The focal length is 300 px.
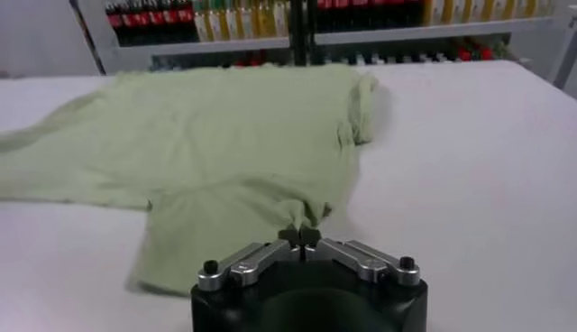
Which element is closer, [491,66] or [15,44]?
[491,66]

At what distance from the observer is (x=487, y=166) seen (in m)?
0.32

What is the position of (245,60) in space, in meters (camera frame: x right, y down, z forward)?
(-0.227, -0.535, 1.469)

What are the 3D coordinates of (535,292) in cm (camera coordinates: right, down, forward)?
(16.4, 8.3, 19.9)

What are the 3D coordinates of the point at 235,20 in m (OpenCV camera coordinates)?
(-0.244, -0.649, 1.296)

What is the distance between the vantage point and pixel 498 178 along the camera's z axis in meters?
0.30

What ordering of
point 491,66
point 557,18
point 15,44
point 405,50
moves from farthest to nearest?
point 15,44 → point 405,50 → point 557,18 → point 491,66

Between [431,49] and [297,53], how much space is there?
673 mm

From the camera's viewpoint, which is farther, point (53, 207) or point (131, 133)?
point (131, 133)

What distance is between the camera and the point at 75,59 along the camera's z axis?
2.20 m

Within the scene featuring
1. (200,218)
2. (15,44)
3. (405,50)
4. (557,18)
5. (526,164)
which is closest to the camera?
(200,218)

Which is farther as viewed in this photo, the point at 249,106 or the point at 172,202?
the point at 249,106

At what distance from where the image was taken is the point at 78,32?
207.2 centimetres

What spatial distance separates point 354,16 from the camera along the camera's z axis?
4.016ft

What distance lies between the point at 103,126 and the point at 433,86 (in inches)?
21.57

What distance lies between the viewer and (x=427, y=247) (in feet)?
0.78

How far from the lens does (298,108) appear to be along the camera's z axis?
465 mm

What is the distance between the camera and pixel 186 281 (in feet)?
0.74

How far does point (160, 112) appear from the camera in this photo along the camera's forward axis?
504 mm

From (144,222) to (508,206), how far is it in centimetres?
33.7

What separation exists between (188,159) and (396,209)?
250 mm

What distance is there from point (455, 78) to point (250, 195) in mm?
442

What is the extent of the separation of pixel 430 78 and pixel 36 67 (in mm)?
2892
